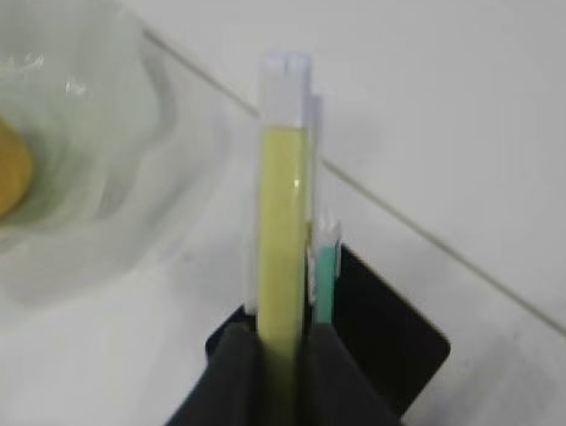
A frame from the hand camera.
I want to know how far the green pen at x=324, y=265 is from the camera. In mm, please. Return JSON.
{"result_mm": 256}
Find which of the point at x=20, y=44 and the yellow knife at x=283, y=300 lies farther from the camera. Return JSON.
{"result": "point at x=20, y=44"}
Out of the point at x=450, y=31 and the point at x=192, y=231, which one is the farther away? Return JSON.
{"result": "point at x=450, y=31"}
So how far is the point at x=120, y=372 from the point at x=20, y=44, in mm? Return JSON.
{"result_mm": 237}
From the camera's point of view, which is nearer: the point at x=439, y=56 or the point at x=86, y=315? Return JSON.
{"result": "point at x=86, y=315"}
